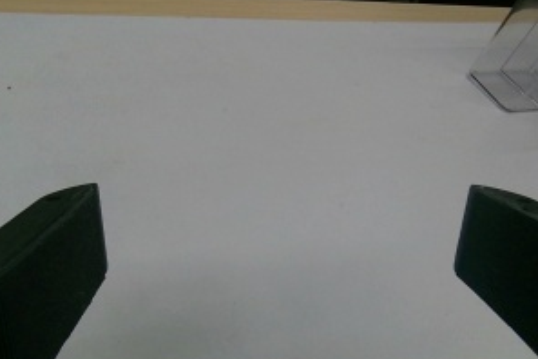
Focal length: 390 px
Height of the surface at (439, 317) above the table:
0.0 centimetres
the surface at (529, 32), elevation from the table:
5.5 centimetres
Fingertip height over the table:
8.8 centimetres
